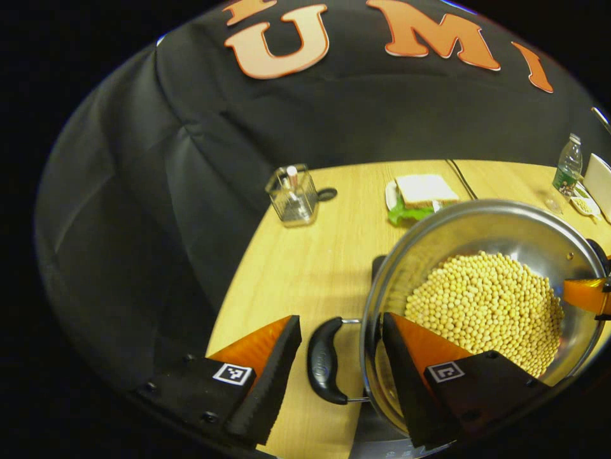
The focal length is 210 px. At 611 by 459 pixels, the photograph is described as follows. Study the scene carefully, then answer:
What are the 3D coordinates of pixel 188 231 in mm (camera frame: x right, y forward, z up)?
(-438, 670, -10)

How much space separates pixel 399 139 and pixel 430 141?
0.09 metres

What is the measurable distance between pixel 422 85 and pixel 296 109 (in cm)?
34.5

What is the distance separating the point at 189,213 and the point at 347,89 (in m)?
0.68

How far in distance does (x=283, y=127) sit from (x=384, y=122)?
11.23 inches

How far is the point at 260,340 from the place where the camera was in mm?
104

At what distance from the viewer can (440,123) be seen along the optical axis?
15.29 inches

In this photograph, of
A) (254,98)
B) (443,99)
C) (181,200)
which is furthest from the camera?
(181,200)

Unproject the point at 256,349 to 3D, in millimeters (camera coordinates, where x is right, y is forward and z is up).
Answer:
(-30, 92, -74)

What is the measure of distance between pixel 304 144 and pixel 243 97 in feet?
0.86

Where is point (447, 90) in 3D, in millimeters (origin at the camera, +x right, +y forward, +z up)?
(340, 299, 409)

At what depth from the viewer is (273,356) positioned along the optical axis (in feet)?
0.28

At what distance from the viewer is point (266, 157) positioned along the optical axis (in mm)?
612

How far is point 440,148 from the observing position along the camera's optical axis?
0.45 metres

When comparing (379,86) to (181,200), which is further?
(181,200)

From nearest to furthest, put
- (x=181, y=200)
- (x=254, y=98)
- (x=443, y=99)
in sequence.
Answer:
1. (x=443, y=99)
2. (x=254, y=98)
3. (x=181, y=200)

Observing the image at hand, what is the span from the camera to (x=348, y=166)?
1.903 ft

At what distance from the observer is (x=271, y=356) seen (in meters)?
0.09

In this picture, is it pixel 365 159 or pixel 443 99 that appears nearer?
pixel 443 99

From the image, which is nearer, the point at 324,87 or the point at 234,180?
the point at 324,87

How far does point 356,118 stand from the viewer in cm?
45.4

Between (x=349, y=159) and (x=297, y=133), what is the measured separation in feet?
0.58

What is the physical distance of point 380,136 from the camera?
0.48m
